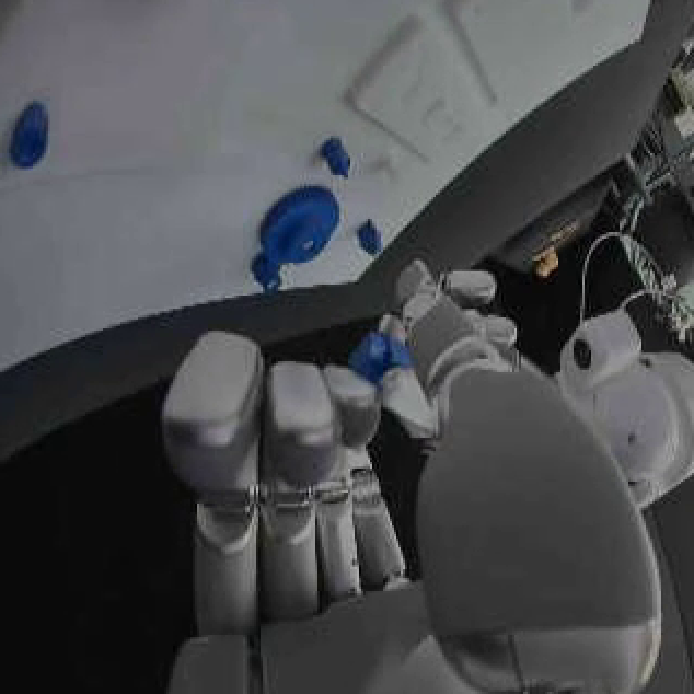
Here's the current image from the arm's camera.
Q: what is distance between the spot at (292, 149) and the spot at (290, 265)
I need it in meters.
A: 0.114
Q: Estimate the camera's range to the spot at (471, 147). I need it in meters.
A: 0.235
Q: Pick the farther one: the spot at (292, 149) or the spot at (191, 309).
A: spot at (191, 309)
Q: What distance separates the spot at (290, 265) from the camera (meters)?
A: 0.269
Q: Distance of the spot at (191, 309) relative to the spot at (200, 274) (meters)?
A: 0.045
